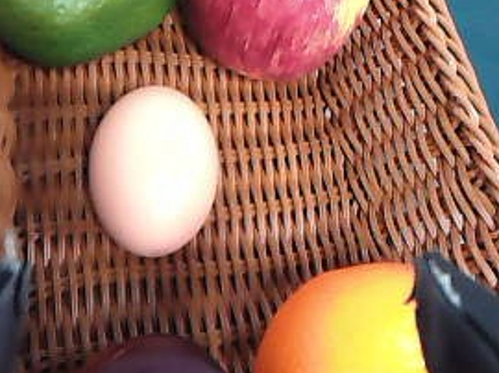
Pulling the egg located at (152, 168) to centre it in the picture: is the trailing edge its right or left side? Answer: left
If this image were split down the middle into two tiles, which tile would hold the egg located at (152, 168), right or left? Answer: left
